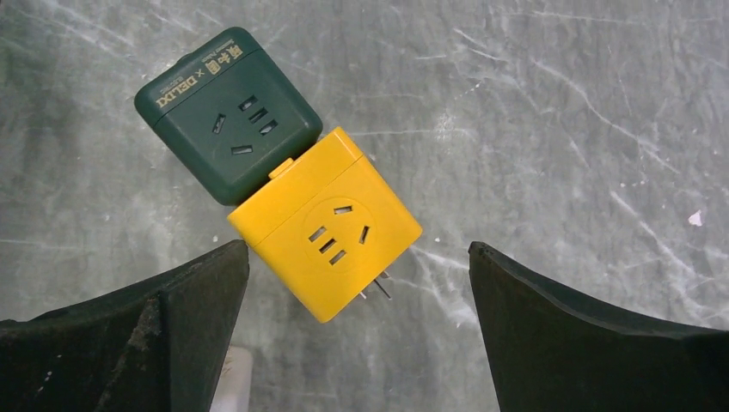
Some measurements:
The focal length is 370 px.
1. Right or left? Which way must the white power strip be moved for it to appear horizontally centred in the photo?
right
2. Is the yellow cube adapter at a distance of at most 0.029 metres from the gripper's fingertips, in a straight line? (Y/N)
Y
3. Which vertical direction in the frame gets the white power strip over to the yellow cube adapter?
up
